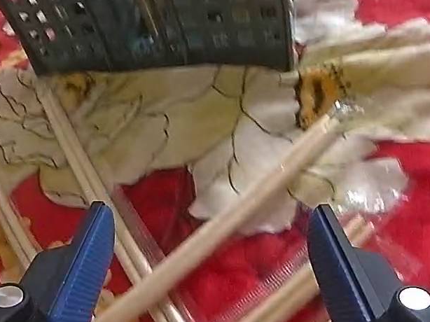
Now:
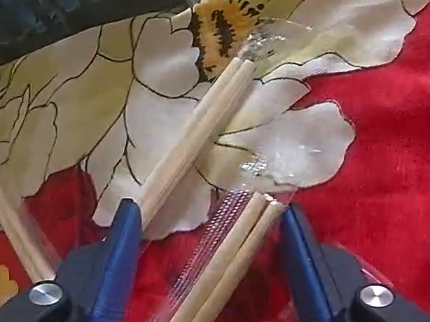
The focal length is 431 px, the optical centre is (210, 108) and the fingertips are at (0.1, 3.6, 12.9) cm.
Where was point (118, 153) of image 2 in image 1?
[221, 165]
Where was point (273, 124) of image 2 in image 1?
[350, 167]
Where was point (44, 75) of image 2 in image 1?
[158, 91]
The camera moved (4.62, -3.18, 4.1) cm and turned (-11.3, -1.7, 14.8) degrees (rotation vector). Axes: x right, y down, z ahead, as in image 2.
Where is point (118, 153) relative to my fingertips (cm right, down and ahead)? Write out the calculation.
Match in image 1: (221, 165)
Lens distortion: small
Corrected for the turn = (221, 165) rotated by (11.3, 1.7, -14.8) degrees = (237, 74)
Shift in x = 237 − 118 = 119 px
Pixels from centre = 237 − 210 = 27 px
Depth = (focal length × move right − pixels from centre × move ahead) ÷ shift = (431 × 4.62 − 27 × 4.1) ÷ 119 = (1991.22 − 110.7) ÷ 119 = 1880.52 ÷ 119 = 15.8 cm
Right of the camera = (x − centre x) × depth ÷ focal length = (118 − 210) × 15.8 ÷ 431 = -3.4 cm
Down from the camera = (y − centre y) × depth ÷ focal length = (153 − 108) × 15.8 ÷ 431 = 1.6 cm
From the fingertips = (right, down, depth) − fingertips = (-3.4, 1.6, 15.8) − (0.1, 3.6, 12.9) = (-3.5, -2.0, 2.9) cm
Between the fingers? no
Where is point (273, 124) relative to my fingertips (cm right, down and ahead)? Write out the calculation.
Match in image 1: (350, 167)
Lens distortion: too large to triangulate
Depth ≈ 13.9 cm
Right of the camera = (x − centre x) × depth ÷ focal length = (273 − 210) × 13.9 ÷ 431 = 2.0 cm
Down from the camera = (y − centre y) × depth ÷ focal length = (124 − 108) × 13.9 ÷ 431 = 0.5 cm
From the fingertips = (right, down, depth) − fingertips = (2.0, 0.5, 13.9) − (0.1, 3.6, 12.9) = (1.9, -3.1, 1.0) cm
Between the fingers? no
